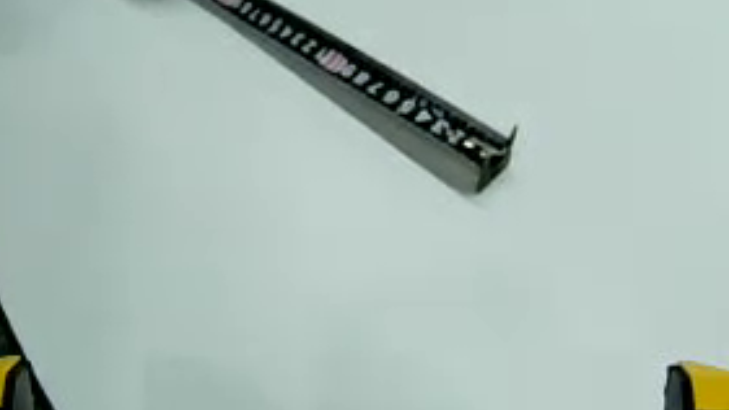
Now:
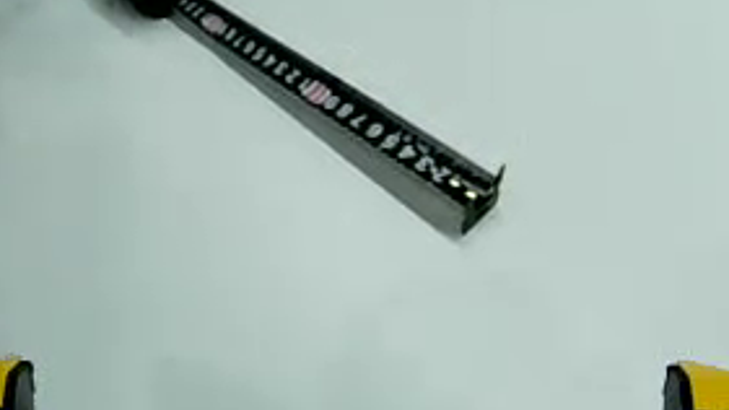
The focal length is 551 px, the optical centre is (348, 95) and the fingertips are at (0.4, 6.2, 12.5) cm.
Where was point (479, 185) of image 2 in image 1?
[493, 146]
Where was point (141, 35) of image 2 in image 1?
[155, 8]
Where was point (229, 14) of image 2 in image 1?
out of view
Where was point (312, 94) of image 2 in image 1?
[329, 63]
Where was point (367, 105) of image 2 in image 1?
[383, 72]
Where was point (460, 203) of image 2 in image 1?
[475, 162]
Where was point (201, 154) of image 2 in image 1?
[220, 120]
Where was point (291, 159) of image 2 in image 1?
[305, 126]
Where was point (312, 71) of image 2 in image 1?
[328, 41]
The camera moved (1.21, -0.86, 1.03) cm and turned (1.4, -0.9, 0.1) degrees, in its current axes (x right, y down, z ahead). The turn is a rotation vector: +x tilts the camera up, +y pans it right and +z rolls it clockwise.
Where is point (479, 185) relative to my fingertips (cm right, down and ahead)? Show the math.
Match in image 1: (493, 146)
Lens distortion: small
Corrected for the turn = (493, 146) rotated by (-1.4, 0.9, -0.1) degrees = (503, 160)
Parallax in y = 160 - 185 = -25 px
Pixels from centre = 160 - 95 = 65 px
Depth = (focal length * move down - pixels from centre * move ahead) / parallax = (551 * (-0.86) - 65 * 1.03) / (-25) = (-473.86 - 66.95) / (-25) = -540.81 / (-25) = 21.6 cm
Right of the camera ~ 5.3 cm
Down from the camera ~ 3.6 cm
From the fingertips = (right, down, depth) - fingertips = (5.3, 3.6, 21.6) - (0.4, 6.2, 12.5) = (4.9, -2.6, 9.1) cm
Would closing now pinch that exact spot? no
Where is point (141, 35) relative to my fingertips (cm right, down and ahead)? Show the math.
Match in image 1: (155, 8)
Lens distortion: too large to triangulate
Depth ~ 32.9 cm
Right of the camera ~ -13.1 cm
Down from the camera ~ -3.8 cm
From the fingertips = (right, down, depth) - fingertips = (-13.1, -3.8, 32.9) - (0.4, 6.2, 12.5) = (-13.5, -10.0, 20.4) cm
Would closing now pinch that exact spot? no
